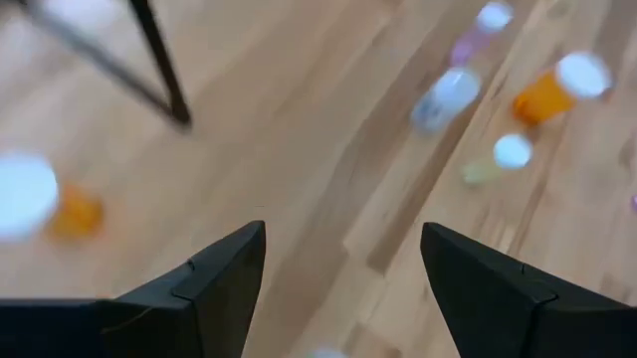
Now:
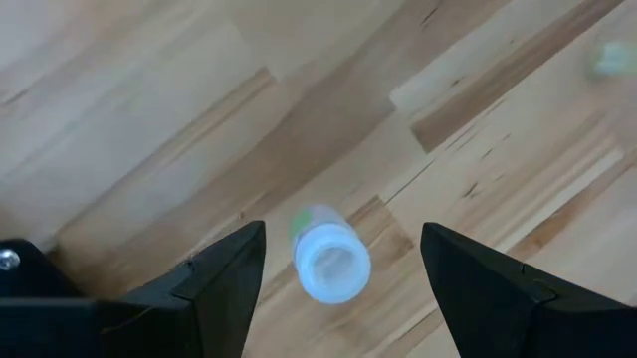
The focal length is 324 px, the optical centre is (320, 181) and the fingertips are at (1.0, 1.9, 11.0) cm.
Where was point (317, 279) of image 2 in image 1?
out of view
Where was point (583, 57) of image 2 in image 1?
[455, 177]
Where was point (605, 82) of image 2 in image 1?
[478, 188]
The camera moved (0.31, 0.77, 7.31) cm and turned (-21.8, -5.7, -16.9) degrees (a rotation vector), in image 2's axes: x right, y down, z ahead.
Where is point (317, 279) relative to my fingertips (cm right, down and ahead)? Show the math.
Same point in image 1: out of view, so can't triangulate
Estimated depth ≈ 14.0 cm
Right of the camera = (x - centre x) * depth / focal length = (317 - 320) * 14.0 / 324 = -0.1 cm
Down from the camera = (y - centre y) * depth / focal length = (279 - 181) * 14.0 / 324 = 4.2 cm
From the fingertips = (right, down, depth) - fingertips = (-0.1, 4.2, 14.0) - (1.0, 1.9, 11.0) = (-1.1, 2.3, 3.0) cm
Between the fingers? no
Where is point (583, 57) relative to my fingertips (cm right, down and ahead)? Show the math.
Same point in image 1: (455, 177)
Lens distortion: small
With the camera's turn undone = (455, 177) rotated by (21.8, 5.7, 16.9) degrees = (518, 96)
Parallax in x = 518 - 583 = -65 px
Pixels from centre = 518 - 320 = 198 px
Depth = (focal length * move right - pixels from centre * move ahead) / parallax = (324 * 0.31 - 198 * 7.31) / (-65) = (100.44 - 1447.38) / (-65) = -1346.94 / (-65) = 20.7 cm
Right of the camera ≈ 17.0 cm
Down from the camera ≈ -8.1 cm
From the fingertips = (right, down, depth) - fingertips = (17.0, -8.1, 20.7) - (1.0, 1.9, 11.0) = (16.0, -10.0, 9.7) cm
Between the fingers? no
